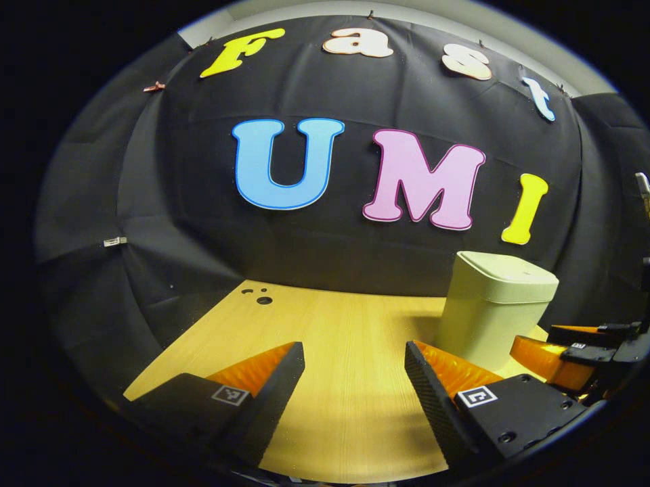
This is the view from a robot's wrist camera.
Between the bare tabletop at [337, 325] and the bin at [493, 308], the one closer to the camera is the bin.
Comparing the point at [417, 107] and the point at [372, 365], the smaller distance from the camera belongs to the point at [372, 365].
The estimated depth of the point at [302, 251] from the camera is 0.70 m.
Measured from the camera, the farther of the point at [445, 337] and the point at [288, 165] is the point at [288, 165].
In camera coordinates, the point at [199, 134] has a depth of 0.56 m.
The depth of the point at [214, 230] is 0.70 m.
